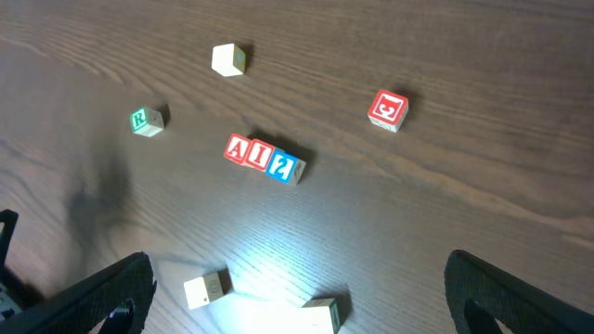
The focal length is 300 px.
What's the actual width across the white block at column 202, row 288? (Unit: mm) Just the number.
39
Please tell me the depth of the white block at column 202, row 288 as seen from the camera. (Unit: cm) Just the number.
34.7
